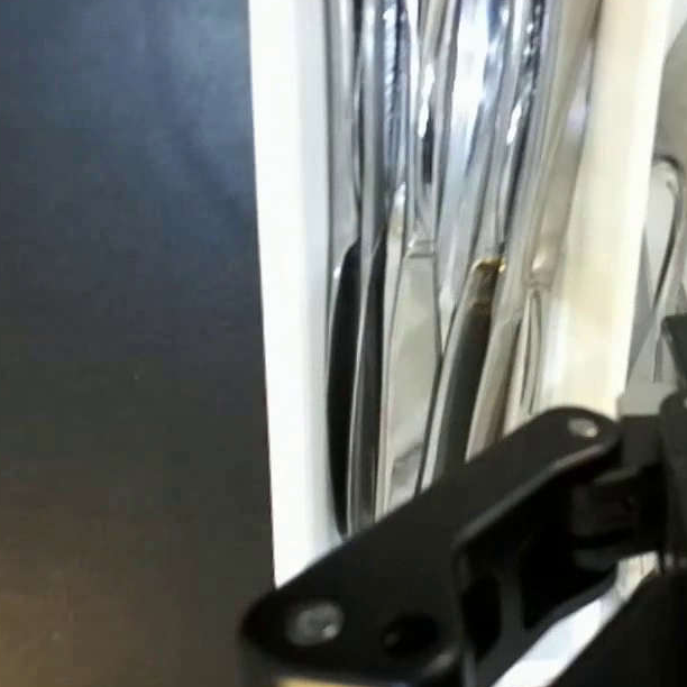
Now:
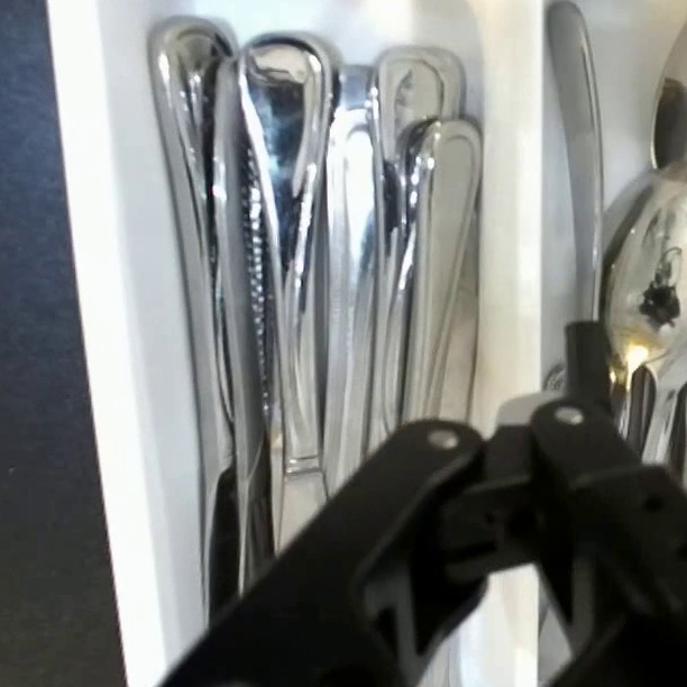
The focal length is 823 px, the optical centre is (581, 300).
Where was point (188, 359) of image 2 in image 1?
[327, 134]
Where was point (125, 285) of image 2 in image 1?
[290, 45]
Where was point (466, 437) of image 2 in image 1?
on the gripper
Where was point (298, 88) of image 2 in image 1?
out of view
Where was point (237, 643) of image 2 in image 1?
on the gripper
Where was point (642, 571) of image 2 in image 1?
on the gripper
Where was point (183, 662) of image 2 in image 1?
on the gripper
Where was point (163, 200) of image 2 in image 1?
out of view
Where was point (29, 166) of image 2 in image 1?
out of view
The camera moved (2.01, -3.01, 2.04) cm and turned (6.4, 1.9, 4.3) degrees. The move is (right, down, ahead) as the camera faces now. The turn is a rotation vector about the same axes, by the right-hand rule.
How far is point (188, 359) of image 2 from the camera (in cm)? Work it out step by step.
In image 1: (327, 134)
Lens distortion: small
Without the rotation = (327, 134) rotated by (-6.4, -1.9, -4.3) degrees = (293, 247)
Shift in y = 247 - 359 = -112 px
Pixels from centre = 247 - 300 = -53 px
Depth = (focal length * move down - pixels from centre * move ahead) / shift = (823 * (-3.01) - (-53) * 2.04) / (-112) = (-2477.23 - (-108.12)) / (-112) = -2369.11 / (-112) = 21.2 cm
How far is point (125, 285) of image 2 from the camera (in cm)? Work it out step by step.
In image 1: (290, 45)
Lens distortion: small
Without the rotation = (290, 45) rotated by (-6.4, -1.9, -4.3) degrees = (252, 163)
Shift in x = 252 - 125 = 127 px
Pixels from centre = 252 - 581 = -329 px
Depth = (focal length * move right - pixels from centre * move ahead) / shift = (823 * 2.01 - (-329) * 2.04) / 127 = (1654.23 - (-671.16)) / 127 = 2325.39 / 127 = 18.3 cm
